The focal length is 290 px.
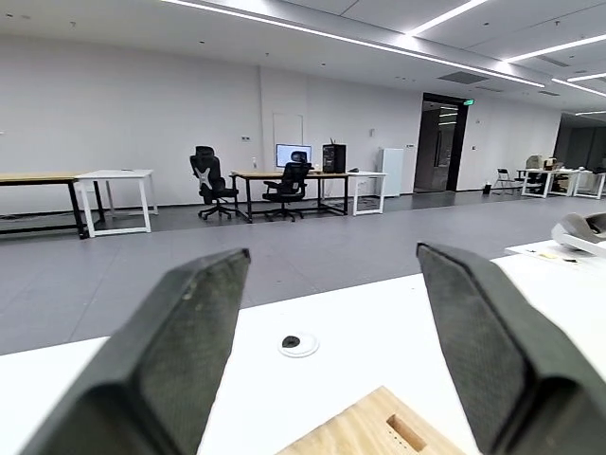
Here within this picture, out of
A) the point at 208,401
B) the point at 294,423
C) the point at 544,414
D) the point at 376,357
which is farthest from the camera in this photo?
the point at 376,357

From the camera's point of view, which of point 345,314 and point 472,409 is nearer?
point 472,409

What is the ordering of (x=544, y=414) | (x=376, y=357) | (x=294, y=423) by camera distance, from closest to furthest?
(x=544, y=414)
(x=294, y=423)
(x=376, y=357)

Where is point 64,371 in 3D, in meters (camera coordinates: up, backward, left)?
(-0.156, -0.347, 0.310)

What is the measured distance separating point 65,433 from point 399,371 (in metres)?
0.387

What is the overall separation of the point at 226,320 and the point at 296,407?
282mm

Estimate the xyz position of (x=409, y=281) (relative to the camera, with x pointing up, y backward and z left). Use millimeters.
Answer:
(-88, -649, -203)

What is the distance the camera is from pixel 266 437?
0.279m

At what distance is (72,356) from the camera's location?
14.62 inches

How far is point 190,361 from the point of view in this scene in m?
0.064

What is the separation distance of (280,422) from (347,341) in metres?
0.161

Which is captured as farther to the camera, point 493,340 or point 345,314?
point 345,314

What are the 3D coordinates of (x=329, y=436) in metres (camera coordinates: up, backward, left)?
(-0.175, -0.259, -0.008)

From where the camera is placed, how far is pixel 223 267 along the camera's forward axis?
0.268 ft

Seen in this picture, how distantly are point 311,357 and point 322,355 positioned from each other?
15mm

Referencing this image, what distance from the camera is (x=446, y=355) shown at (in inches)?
3.19

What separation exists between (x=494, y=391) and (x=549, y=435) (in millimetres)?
12

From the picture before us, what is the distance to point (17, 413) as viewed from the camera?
28.6 cm

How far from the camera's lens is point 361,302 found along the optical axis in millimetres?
544

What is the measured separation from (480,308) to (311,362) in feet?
1.160

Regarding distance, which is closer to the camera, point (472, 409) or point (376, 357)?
point (472, 409)

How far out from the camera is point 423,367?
384mm

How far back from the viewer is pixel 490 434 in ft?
0.204
